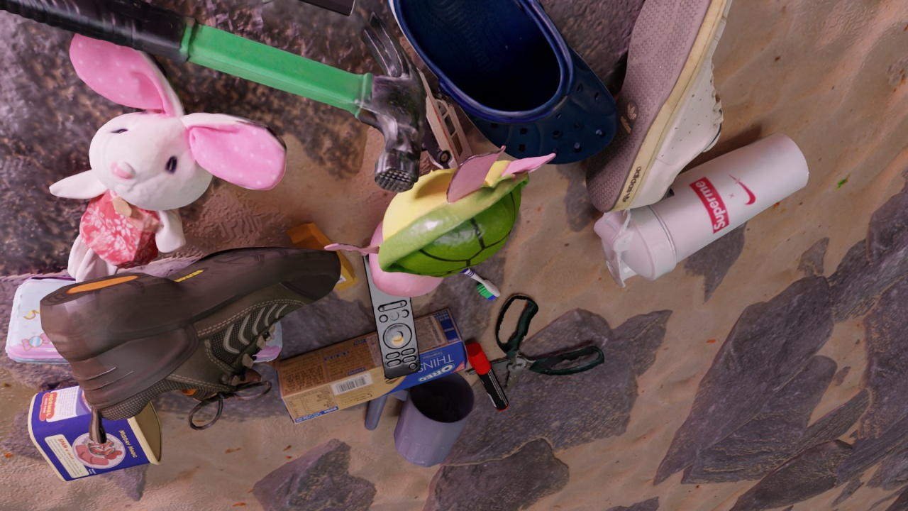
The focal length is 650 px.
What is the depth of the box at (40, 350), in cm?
57.9
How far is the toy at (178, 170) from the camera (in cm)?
47.8
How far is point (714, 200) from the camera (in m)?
0.65
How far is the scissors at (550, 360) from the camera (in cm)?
84.3
